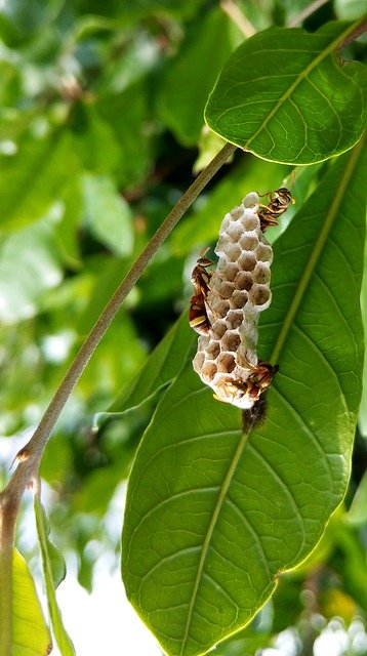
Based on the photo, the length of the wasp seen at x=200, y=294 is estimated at 16 mm.
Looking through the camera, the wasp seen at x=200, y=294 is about 247 mm away.
